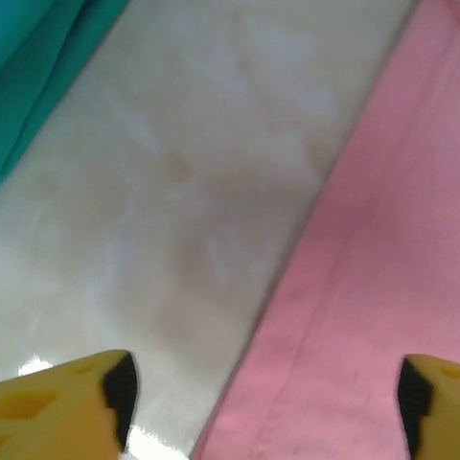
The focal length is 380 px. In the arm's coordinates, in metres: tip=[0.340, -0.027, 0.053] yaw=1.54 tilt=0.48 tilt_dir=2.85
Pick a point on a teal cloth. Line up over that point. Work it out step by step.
Teal cloth: pixel (12, 77)
Where the gripper would land: (251, 329)
Error right in the picture ≈ -0.071 m
Error up in the picture ≈ 0.080 m
Picture right, in the arm's axes = (cos(yaw), sin(yaw)) = (cos(1.54), sin(1.54)) = (0.031, 1.000)
Picture up, in the arm's axes = (-sin(yaw), cos(yaw)) = (-1.000, 0.031)
Move = error right × picture right + error up × picture up = -0.071 × (0.031, 1.000) + 0.080 × (-1.000, 0.031) = (-0.082, -0.069) m
New position = tip + move = (0.340, -0.027) + (-0.082, -0.069) = (0.258, -0.096) m
Distance to move = √((-0.082)² + (-0.069)²) = 0.107 m
Lined up already (within 0.02 m)? 0.107 ≥ 0.02, so no
